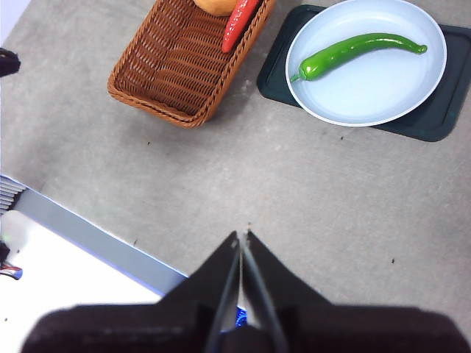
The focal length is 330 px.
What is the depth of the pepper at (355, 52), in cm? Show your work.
Actual size ≈ 14.4 cm
Endpoints: (299, 66), (409, 39)
Size in pixels = sqrt((409 - 299)^2 + (66 - 39)^2) = 113 px
Depth = focal length * actual size / size in pixels = 330 * 14.4 / 113 = 42.1 cm
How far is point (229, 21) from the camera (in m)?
0.505
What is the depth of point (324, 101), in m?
0.463
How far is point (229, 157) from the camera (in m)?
0.489
